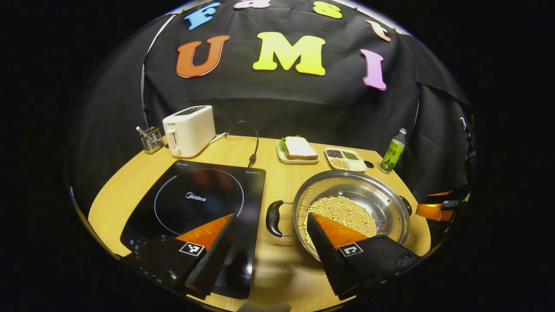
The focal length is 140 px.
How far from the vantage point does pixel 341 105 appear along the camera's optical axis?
596mm

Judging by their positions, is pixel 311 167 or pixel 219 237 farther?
pixel 311 167

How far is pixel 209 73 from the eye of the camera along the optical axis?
0.500m

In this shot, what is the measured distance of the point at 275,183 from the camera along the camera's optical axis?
0.360 metres

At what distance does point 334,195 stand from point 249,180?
0.202 meters

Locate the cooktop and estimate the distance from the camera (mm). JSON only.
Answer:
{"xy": [195, 199], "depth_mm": 225}

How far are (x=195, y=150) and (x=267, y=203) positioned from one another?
32.3 cm

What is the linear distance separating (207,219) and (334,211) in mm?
253

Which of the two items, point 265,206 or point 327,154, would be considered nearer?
point 265,206

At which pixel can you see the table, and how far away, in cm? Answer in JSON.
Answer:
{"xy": [277, 173], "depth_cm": 40.1}

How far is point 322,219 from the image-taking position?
0.128 m

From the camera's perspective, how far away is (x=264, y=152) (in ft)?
1.642

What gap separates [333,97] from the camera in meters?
0.577

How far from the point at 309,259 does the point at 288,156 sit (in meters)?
0.341

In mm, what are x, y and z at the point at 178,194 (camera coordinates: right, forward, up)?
(-200, 225, -85)

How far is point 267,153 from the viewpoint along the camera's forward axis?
499mm

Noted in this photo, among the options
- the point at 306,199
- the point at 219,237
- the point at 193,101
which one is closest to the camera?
the point at 219,237

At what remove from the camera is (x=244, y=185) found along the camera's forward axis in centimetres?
28.2

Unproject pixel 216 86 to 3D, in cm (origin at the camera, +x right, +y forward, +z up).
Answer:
(-28.9, 54.3, 39.5)
